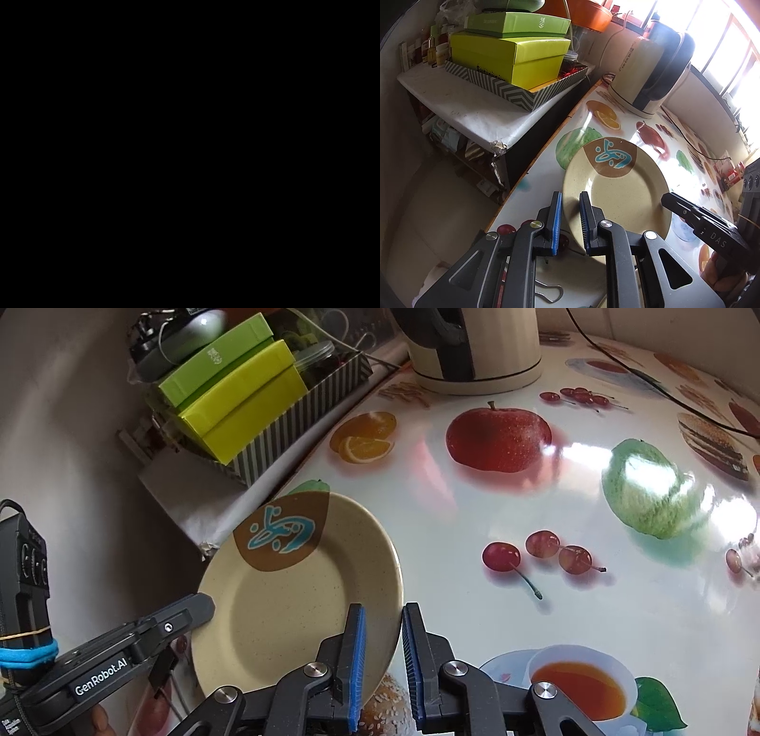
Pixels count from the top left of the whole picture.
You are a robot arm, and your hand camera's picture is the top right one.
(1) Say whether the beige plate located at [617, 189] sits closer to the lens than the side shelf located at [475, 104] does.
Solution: Yep
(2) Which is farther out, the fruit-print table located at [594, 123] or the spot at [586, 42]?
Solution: The spot at [586, 42]
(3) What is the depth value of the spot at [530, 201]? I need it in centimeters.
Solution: Approximately 14 centimeters
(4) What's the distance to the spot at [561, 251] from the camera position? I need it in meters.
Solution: Approximately 0.12 meters
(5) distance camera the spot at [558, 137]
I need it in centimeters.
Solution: Approximately 20 centimeters
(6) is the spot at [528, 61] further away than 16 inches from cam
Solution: Nope
